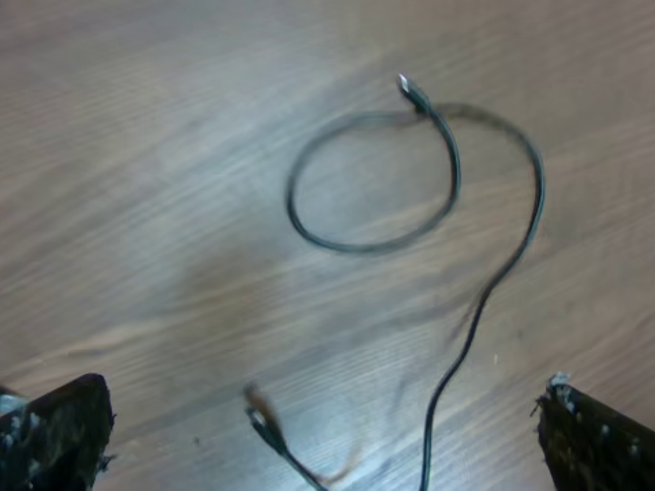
Estimate the camera's range to the point at 341,120. Answer in a sentence. The distance between the camera and the point at 341,120 comes out to 34.2 cm.
Estimate the camera's range to the point at 266,284. Answer in a sentence. The distance between the camera and the point at 266,284 comes out to 33.6 cm.
Estimate the camera's range to the point at 19,295. Answer in a sentence. The distance between the camera and the point at 19,295 comes out to 31.0 cm.
Estimate the camera's range to the point at 381,349. Answer in a sentence. The distance between the camera and the point at 381,349 comes out to 35.0 cm.
